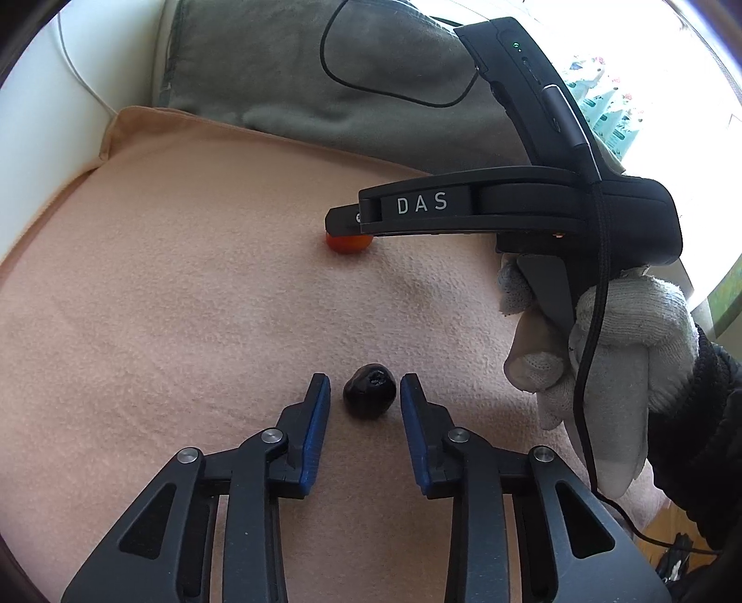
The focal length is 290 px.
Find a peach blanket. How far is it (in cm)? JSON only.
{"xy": [162, 288], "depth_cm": 12.5}
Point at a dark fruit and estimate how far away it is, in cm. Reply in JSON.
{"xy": [369, 392], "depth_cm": 11.4}
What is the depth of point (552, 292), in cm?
9.3
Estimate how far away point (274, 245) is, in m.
0.172
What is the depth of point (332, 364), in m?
0.135
